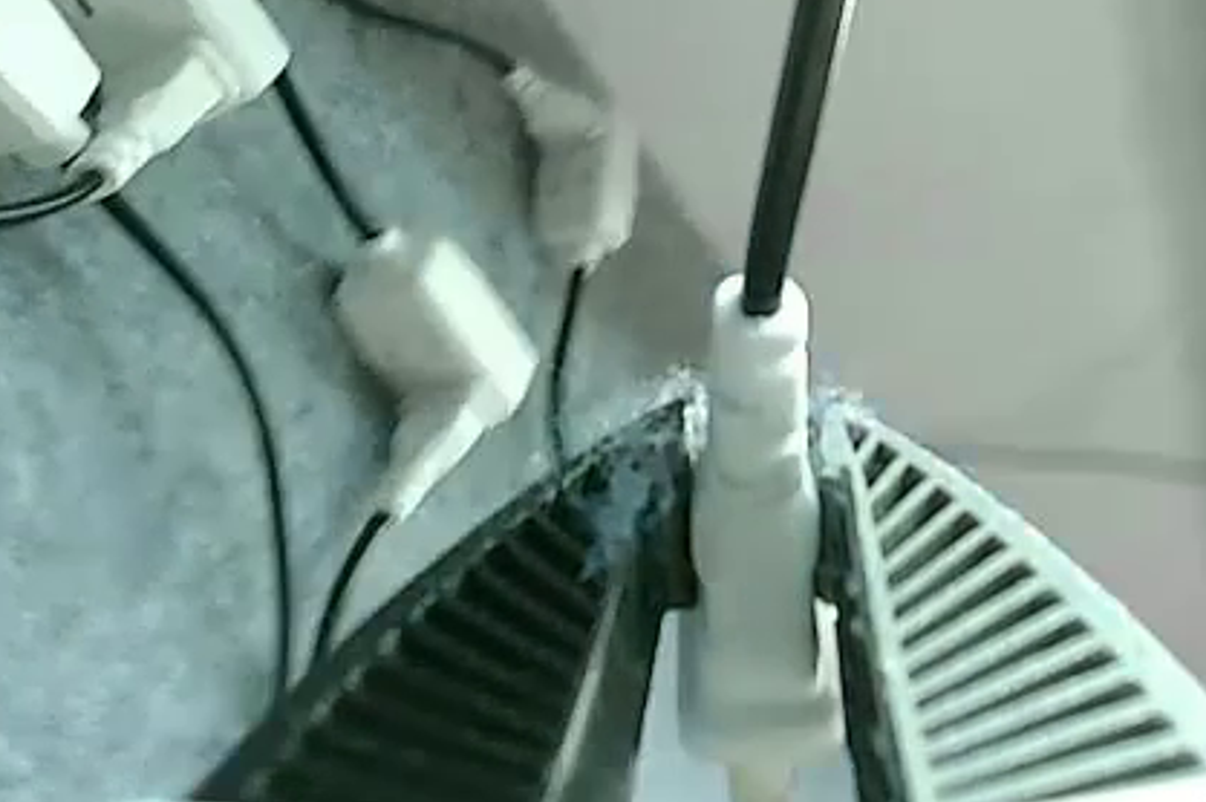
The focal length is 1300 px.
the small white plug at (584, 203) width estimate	3.3 cm
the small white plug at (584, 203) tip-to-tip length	5.9 cm
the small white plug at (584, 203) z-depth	41.7 cm
